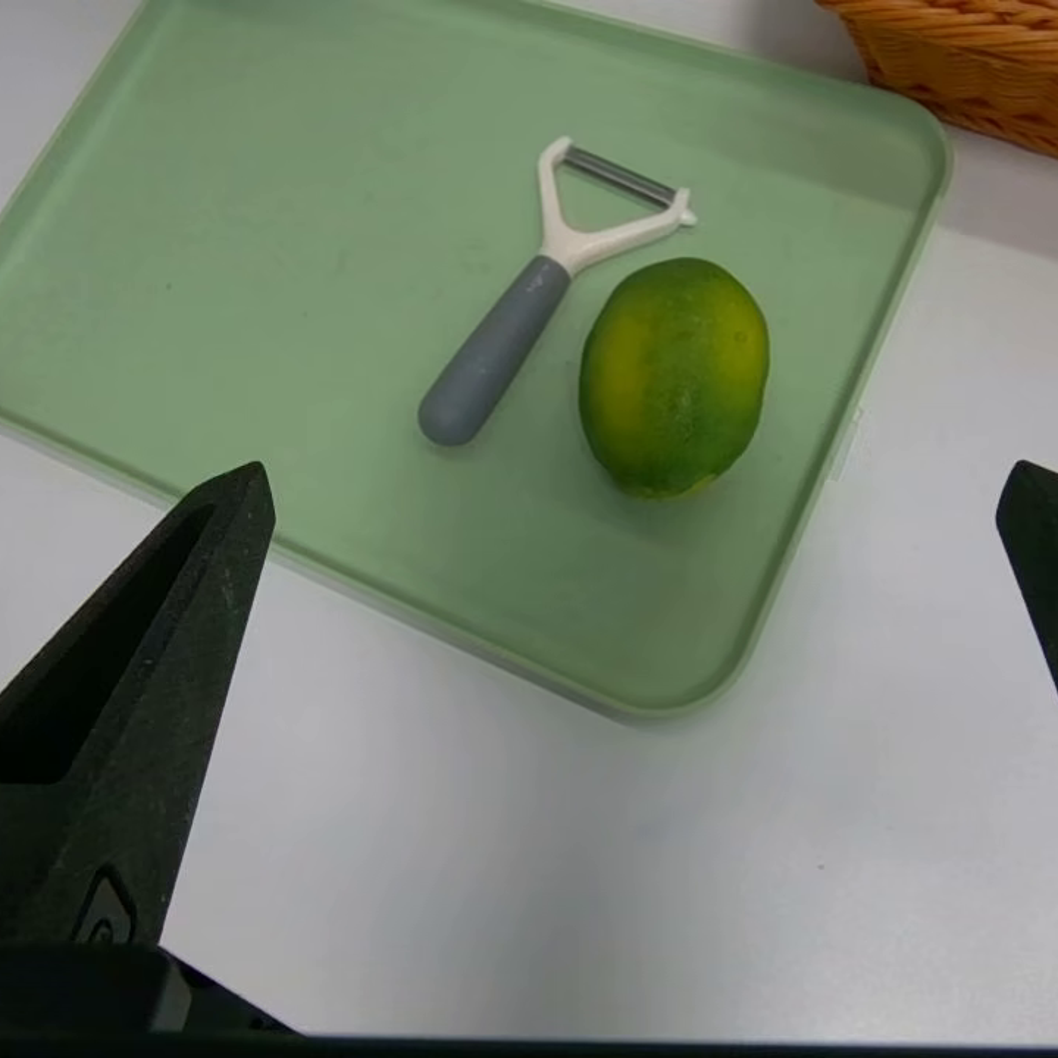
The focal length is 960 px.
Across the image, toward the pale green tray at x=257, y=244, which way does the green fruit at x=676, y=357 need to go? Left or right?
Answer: Left
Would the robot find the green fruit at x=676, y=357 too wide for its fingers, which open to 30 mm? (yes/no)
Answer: Yes
